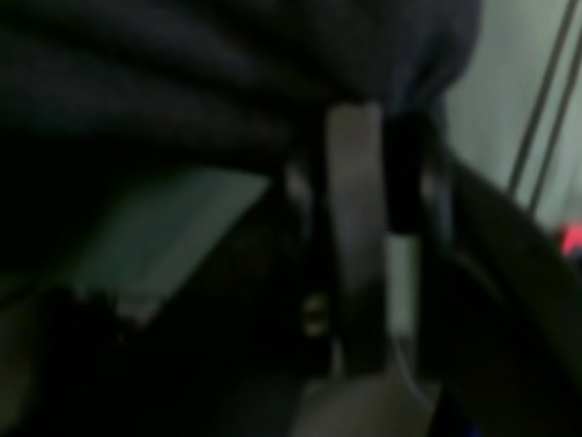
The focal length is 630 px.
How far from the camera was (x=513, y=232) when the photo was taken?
83mm

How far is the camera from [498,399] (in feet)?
0.258

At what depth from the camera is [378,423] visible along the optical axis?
0.955 m

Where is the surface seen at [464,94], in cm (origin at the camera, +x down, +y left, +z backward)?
(-3.9, -5.5, -19.4)

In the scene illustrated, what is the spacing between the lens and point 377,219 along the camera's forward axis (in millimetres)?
99

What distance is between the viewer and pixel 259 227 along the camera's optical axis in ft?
0.301

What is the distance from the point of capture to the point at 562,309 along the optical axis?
0.068 m

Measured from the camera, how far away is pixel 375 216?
99mm

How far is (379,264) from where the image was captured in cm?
9.9

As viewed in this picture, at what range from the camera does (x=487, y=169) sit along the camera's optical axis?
0.197 m
